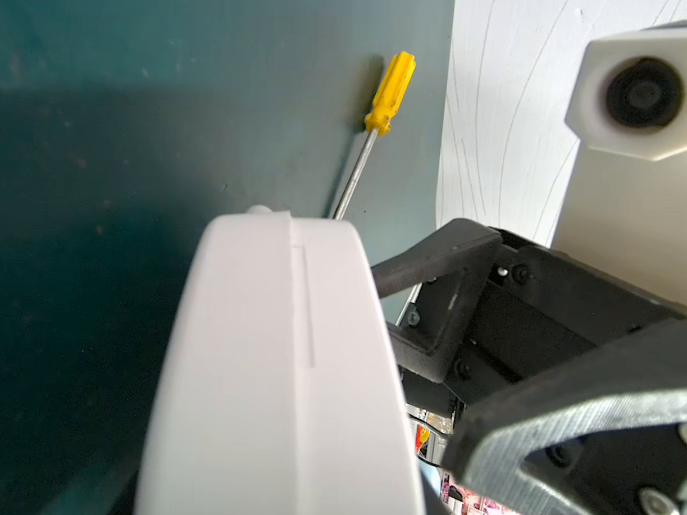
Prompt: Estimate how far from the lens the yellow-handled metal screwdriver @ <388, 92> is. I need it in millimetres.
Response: 238 millimetres

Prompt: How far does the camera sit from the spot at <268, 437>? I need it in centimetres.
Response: 6 centimetres

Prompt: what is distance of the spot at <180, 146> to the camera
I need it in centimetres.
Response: 9 centimetres

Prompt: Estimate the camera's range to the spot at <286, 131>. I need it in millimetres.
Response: 147 millimetres

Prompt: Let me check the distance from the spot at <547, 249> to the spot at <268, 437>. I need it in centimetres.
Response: 15 centimetres

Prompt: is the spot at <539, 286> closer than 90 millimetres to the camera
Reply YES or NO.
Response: NO

